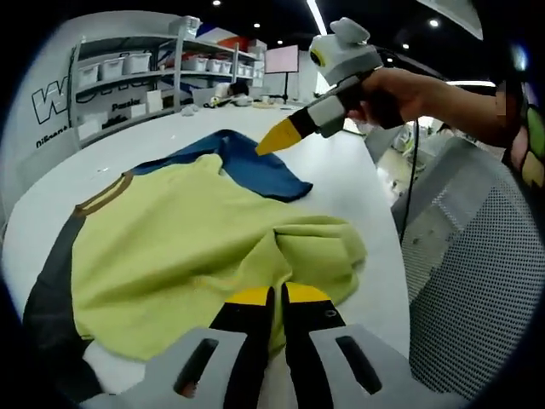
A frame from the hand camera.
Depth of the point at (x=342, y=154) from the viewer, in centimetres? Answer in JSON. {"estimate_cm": 42.2}
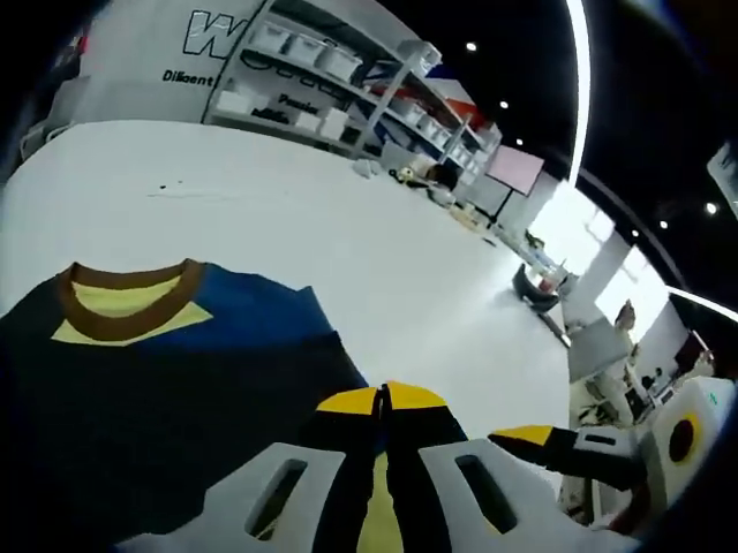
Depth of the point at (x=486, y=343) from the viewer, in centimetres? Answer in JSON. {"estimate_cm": 31.5}
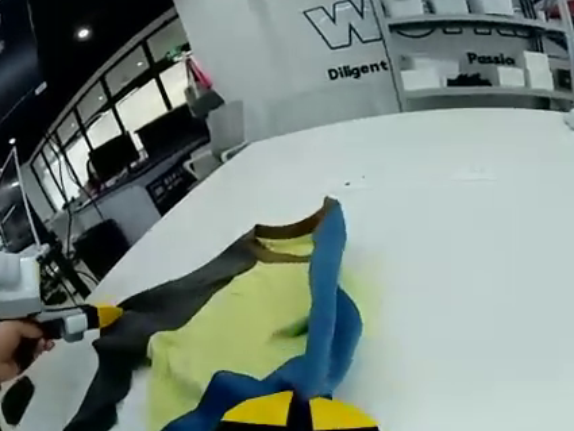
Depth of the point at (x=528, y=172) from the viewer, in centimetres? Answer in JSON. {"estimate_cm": 34.5}
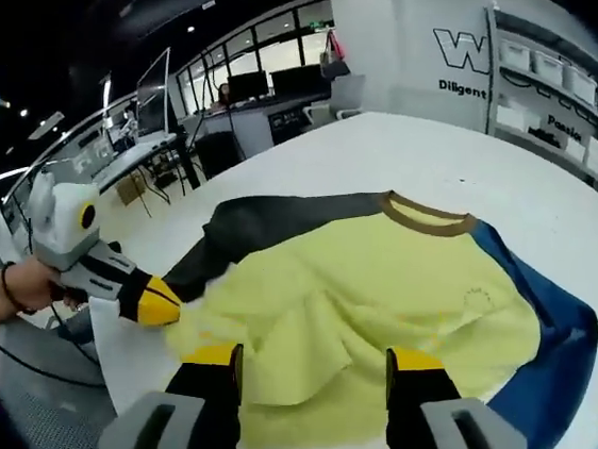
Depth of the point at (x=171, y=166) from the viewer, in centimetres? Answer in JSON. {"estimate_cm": 328.2}
